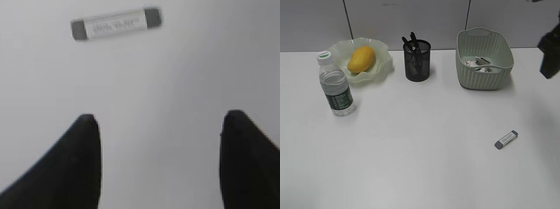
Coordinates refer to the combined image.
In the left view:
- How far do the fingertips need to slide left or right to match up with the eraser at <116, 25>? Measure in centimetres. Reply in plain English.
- The left/right gap between the gripper fingers and the eraser at <116, 25> measures 3.1 centimetres left.
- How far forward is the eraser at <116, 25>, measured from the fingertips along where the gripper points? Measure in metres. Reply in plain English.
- The approach depth from the fingertips to the eraser at <116, 25> is about 0.187 metres.
